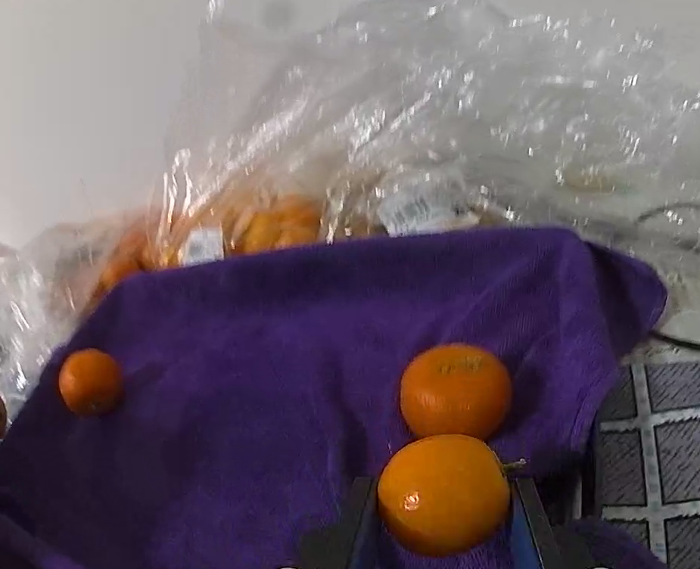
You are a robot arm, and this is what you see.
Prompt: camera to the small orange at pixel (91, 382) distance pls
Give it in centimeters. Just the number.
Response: 25.1

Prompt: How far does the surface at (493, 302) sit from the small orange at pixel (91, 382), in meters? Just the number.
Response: 0.235

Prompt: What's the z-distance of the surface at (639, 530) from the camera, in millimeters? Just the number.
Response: 116

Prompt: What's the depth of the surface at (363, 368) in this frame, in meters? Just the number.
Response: 0.221

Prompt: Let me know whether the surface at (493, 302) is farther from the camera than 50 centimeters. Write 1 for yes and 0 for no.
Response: 0

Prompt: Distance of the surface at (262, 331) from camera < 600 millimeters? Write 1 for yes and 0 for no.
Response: 1

